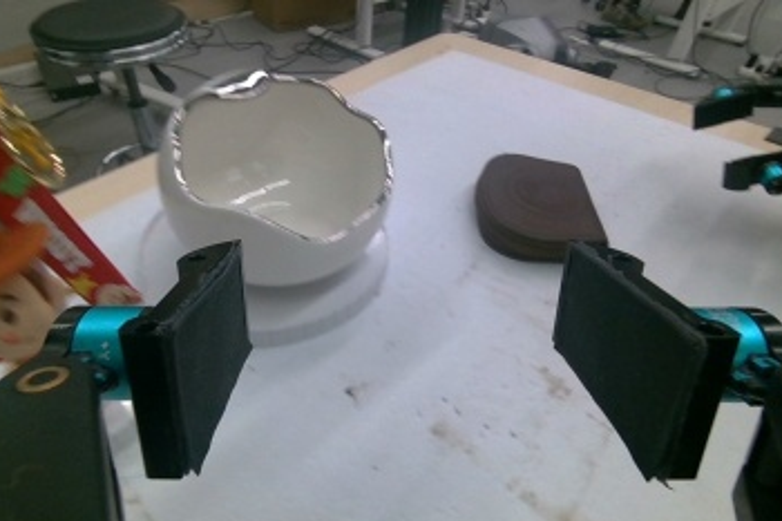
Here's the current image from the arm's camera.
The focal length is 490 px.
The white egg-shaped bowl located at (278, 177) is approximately 120 mm in width.
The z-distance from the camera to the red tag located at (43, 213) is 168 mm.
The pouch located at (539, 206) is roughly 84 mm across.
